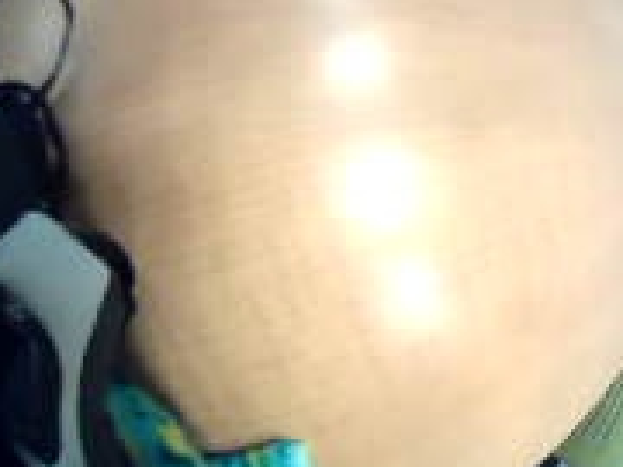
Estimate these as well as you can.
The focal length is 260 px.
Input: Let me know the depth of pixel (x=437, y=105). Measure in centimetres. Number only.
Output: 5.6
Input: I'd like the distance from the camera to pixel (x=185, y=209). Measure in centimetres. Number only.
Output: 5.3
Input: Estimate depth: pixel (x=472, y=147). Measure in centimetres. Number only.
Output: 5.9
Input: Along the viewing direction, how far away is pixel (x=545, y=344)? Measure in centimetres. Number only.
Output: 7.2
